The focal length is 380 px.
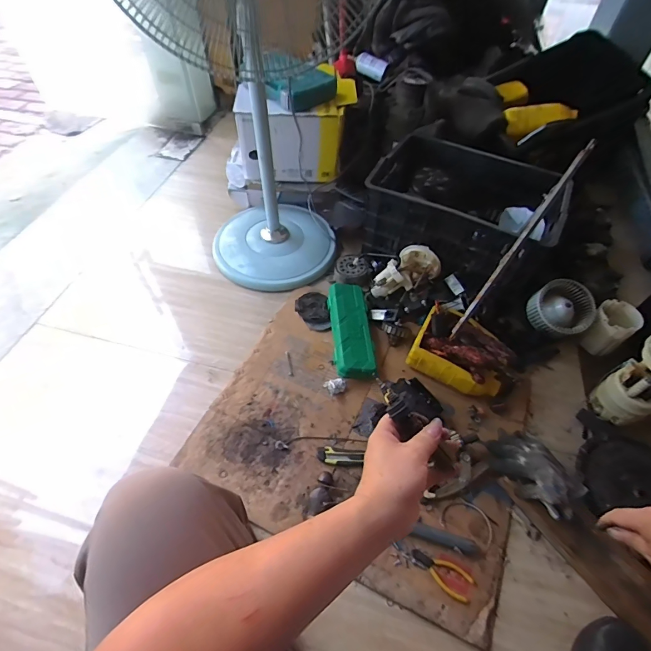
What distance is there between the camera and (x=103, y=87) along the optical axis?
6.644 feet

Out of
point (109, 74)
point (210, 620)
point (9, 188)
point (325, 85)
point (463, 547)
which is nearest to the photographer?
point (210, 620)

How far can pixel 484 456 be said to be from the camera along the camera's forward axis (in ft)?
2.756

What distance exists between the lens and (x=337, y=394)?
0.927 m

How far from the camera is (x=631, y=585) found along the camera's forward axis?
687 mm

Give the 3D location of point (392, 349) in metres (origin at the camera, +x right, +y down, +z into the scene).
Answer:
(0.180, 0.065, 1.018)

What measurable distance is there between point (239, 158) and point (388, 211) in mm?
579

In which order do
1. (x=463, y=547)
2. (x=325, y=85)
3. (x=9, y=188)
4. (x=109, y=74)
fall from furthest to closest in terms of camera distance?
(x=109, y=74)
(x=9, y=188)
(x=325, y=85)
(x=463, y=547)

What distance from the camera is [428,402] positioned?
86.5 cm

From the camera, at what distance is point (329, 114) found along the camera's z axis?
115.0 centimetres

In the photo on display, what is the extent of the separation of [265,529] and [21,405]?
0.684m

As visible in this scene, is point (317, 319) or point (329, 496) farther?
point (317, 319)

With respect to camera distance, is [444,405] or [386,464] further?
[444,405]

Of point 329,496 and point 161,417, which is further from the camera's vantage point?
point 161,417

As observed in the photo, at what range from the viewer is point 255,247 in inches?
48.05

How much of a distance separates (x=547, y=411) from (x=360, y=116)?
1.199m

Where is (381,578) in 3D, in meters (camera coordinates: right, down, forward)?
(0.106, 0.473, 0.711)

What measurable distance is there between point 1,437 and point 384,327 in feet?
3.121

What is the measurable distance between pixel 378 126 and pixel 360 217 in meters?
0.428

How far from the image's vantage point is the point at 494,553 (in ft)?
2.416

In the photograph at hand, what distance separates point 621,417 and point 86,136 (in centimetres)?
257.5

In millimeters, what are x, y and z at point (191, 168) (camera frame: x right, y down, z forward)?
(-548, -641, 1548)

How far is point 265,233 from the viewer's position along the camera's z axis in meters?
1.226
